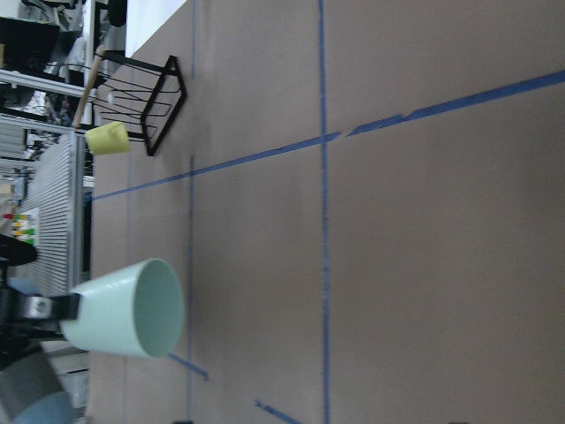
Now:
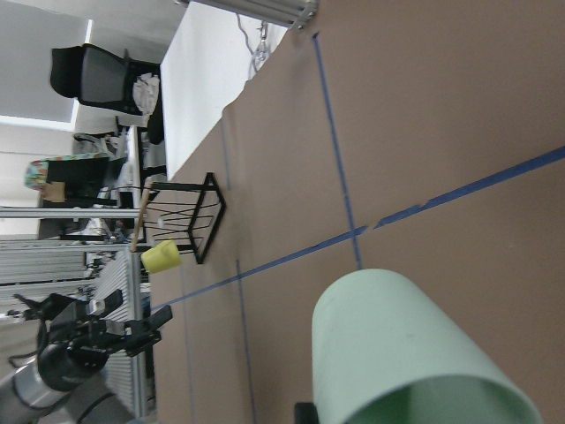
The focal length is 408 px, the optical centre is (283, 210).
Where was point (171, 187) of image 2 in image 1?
[127, 63]
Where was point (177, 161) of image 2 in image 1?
[138, 40]
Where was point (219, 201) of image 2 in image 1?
[179, 89]
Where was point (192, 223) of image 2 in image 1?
[147, 109]
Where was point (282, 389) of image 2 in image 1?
[220, 289]
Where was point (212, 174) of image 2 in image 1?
[175, 58]
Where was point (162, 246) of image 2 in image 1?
[110, 127]
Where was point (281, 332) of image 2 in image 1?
[228, 234]
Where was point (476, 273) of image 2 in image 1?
[445, 193]
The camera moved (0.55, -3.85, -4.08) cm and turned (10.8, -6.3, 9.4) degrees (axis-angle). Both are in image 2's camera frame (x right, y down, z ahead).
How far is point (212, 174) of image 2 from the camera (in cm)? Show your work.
In image 1: (175, 58)
Lens distortion: small
With the camera's turn undone = (175, 58) rotated by (-10.8, 6.3, -9.4) degrees = (210, 157)
Shift in y = 157 - 174 = -17 px
Pixels from centre = 157 - 210 = -53 px
Depth = (focal length * move down - pixels from centre * move ahead) / shift = (408 * (-3.85) - (-53) * (-4.08)) / (-17) = (-1570.8 - 216.24) / (-17) = -1787.04 / (-17) = 105.1 cm
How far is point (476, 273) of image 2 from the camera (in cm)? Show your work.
In image 1: (445, 193)
Lens distortion: small
With the camera's turn undone = (445, 193) rotated by (-10.8, 6.3, -9.4) degrees = (501, 239)
Shift in y = 239 - 273 = -34 px
Pixels from centre = 239 - 210 = 29 px
Depth = (focal length * move down - pixels from centre * move ahead) / shift = (408 * (-3.85) - 29 * (-4.08)) / (-34) = (-1570.8 - (-118.32)) / (-34) = -1452.48 / (-34) = 42.7 cm
